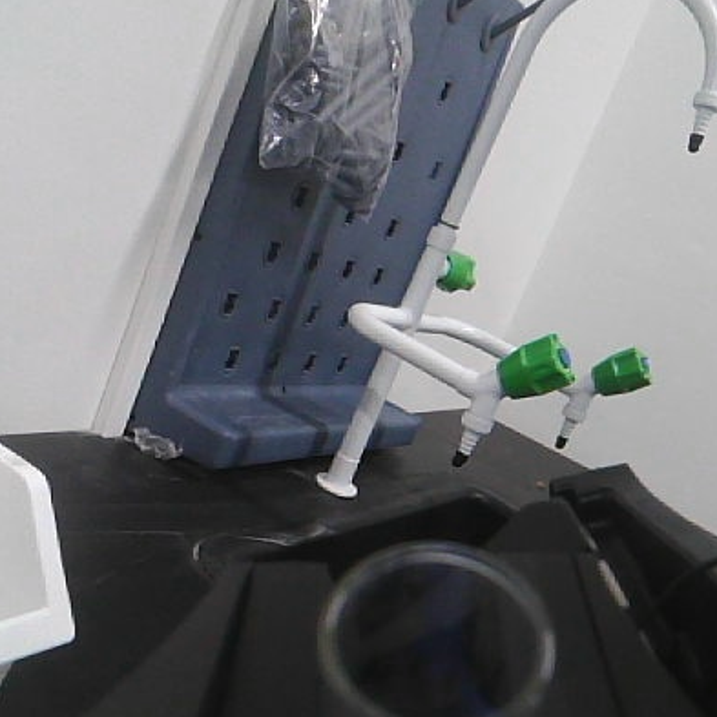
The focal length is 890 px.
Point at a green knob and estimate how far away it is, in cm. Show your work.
Location: (535, 367)
Edges: (502, 383), (568, 355)
Size in the image = √((568 - 502)² + (383 - 355)²) = 72 px
Real size ≈ 5.4 cm
Depth = focal length · real size / size in the image = 890 · 5.4 / 72 = 66.8 cm
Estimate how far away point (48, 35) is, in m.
0.593
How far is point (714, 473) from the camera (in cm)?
138.6
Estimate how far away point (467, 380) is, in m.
0.698
